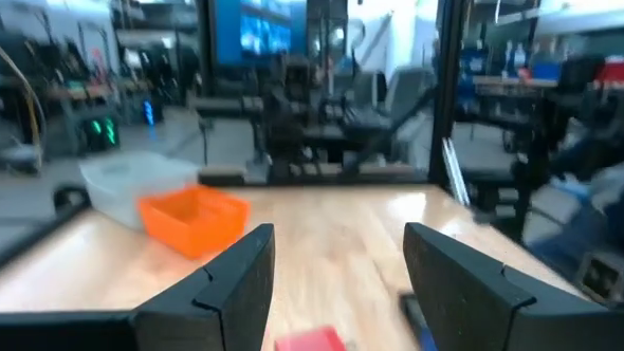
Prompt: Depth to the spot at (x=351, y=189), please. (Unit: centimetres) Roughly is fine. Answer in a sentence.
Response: It's 75 centimeters away.

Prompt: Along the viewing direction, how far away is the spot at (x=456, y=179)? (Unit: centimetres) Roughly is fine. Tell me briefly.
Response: About 71 centimeters from the camera.

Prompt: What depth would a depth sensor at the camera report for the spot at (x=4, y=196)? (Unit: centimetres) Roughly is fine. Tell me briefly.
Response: 291 centimeters.

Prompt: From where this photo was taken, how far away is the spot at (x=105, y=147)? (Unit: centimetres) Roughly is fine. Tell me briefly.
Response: Estimated at 441 centimeters.

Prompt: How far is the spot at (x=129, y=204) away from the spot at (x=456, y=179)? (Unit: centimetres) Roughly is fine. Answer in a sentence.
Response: It's about 62 centimeters.

